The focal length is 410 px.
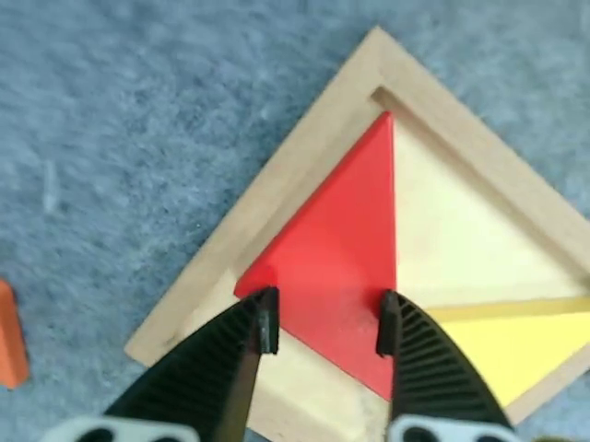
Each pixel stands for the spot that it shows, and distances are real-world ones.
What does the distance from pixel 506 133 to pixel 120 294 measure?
0.374ft

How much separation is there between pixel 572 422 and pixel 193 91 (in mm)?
161

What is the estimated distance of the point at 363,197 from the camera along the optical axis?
0.354 ft

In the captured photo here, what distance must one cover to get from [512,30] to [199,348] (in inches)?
3.87

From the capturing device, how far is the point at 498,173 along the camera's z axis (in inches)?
4.04

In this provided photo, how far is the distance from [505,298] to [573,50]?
6.8 cm

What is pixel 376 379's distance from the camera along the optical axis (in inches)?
5.28

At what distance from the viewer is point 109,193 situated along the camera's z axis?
0.359 feet

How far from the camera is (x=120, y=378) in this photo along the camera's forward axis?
0.455ft

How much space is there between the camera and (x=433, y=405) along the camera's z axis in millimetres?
80

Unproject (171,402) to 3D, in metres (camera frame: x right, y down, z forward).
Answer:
(-0.026, 0.035, 0.080)

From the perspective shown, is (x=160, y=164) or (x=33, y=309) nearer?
(x=160, y=164)

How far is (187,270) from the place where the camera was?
0.381 ft

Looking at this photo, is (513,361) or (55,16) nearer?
(55,16)

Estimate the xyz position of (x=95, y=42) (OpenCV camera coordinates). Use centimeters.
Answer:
(-4.7, -4.0, 9.3)

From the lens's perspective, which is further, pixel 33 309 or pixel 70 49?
pixel 33 309

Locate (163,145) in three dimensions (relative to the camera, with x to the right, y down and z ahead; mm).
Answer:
(-35, -19, 103)

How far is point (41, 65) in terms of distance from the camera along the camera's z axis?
0.096 meters

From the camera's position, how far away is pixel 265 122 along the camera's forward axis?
0.100 m

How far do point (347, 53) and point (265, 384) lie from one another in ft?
0.341
